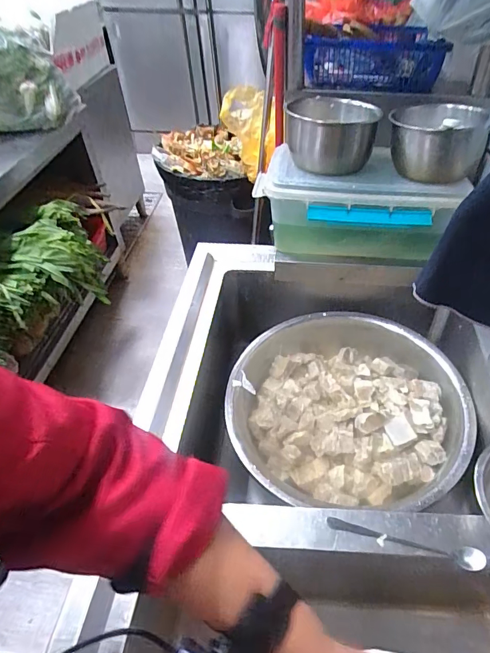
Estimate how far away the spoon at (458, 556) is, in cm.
52.8
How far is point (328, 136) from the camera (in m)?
0.848
